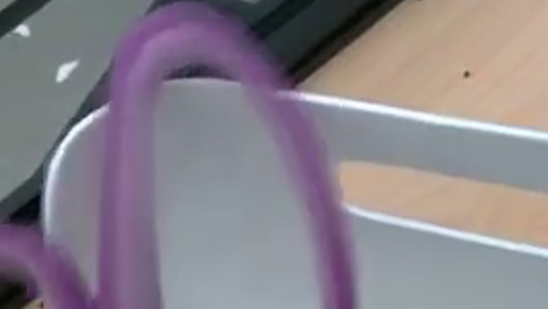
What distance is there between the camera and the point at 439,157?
0.331 ft

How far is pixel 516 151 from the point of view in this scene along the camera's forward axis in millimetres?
96

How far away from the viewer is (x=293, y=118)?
102 millimetres

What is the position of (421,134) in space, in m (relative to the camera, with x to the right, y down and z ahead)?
(0.021, -0.003, 0.099)

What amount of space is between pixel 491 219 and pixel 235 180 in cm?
8.9

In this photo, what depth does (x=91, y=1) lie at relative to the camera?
4.835 ft

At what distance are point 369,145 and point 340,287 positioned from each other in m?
0.022

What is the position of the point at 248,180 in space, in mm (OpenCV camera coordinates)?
(-4, 5, 113)

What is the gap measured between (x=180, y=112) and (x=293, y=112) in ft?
0.060

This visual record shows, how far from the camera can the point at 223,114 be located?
0.349ft

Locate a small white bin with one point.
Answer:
(511,266)

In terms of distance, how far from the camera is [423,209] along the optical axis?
17.9 centimetres

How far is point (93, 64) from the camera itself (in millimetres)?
1376

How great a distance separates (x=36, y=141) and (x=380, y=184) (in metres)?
1.218

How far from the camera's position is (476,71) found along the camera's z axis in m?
0.199
